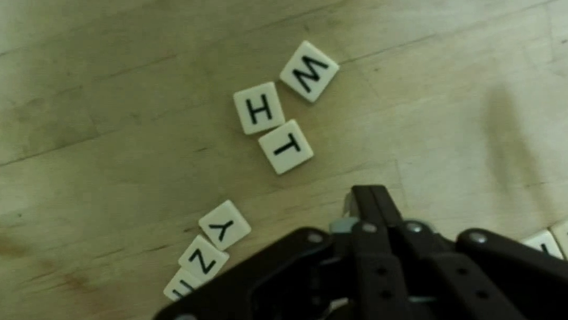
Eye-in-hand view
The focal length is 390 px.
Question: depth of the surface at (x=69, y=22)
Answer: About 7.0 inches.

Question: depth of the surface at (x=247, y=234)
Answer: About 7.3 inches.

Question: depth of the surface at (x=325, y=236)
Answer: About 4.7 inches.

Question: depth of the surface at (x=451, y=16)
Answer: About 6.1 inches.

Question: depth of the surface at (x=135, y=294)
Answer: About 7.9 inches.

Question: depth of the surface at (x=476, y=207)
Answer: About 6.7 inches.

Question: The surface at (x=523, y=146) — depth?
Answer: Looks like 6.4 inches.

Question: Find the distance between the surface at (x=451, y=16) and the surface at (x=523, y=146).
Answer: 2.5 inches or so.

